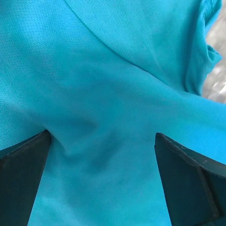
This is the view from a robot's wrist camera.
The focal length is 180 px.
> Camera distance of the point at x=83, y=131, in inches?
Depth: 6.1 in.
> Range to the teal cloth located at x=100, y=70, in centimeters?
I'd say 14.4 cm.
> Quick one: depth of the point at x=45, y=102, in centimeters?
The depth is 13.7 cm.
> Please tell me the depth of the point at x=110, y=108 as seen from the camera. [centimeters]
Looks like 15.5 cm.
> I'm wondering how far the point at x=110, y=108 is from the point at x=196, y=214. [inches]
roughly 3.8 in
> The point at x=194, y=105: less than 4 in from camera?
no
